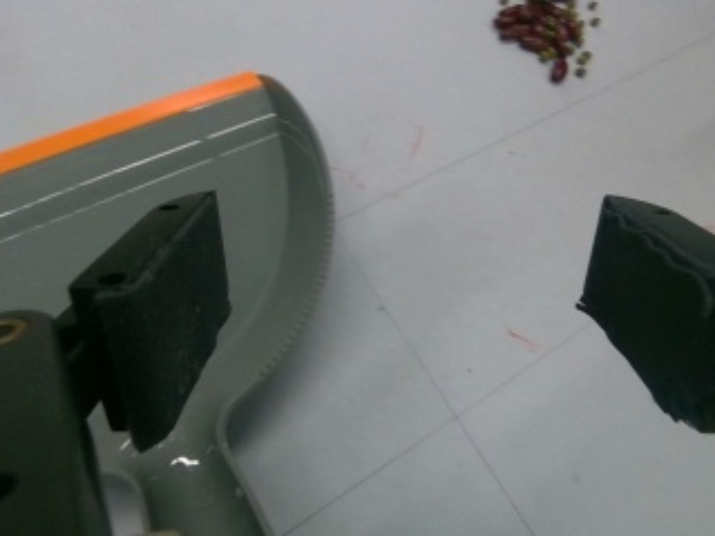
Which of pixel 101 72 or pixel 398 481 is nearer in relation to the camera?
pixel 398 481

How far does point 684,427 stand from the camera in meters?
0.176

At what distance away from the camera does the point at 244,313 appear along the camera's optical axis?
7.34 inches

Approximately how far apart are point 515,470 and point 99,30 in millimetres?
271

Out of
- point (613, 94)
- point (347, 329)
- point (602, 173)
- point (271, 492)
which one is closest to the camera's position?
point (271, 492)

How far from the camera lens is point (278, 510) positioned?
6.22 inches

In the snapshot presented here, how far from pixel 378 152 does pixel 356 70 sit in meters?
0.051

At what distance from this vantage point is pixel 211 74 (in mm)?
233

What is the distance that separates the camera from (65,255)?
191mm

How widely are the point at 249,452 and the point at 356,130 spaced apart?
144 millimetres

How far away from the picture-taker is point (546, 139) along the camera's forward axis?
22.8cm

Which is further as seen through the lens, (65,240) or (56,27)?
(56,27)

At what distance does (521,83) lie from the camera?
24.2 cm

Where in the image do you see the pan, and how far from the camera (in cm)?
[36, 190], 20.2 cm

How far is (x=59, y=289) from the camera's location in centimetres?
18.5

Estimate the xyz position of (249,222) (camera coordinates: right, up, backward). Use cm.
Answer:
(-4.5, 1.9, -20.3)

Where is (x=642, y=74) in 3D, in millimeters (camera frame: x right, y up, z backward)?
(152, 103, -249)

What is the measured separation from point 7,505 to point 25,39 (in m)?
0.260
